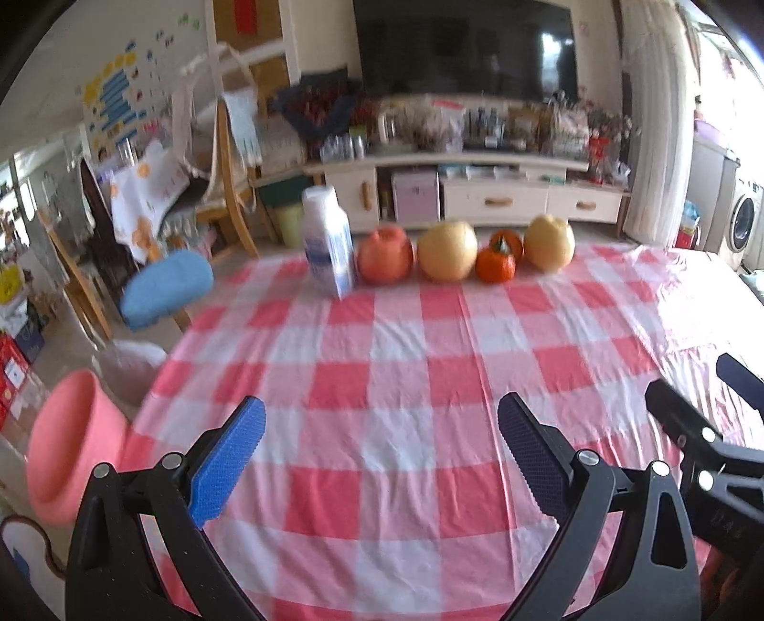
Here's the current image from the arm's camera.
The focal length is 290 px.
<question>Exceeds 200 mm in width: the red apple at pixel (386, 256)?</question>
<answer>nope</answer>
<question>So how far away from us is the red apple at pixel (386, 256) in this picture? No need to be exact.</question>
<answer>Somewhere near 14 in.</answer>
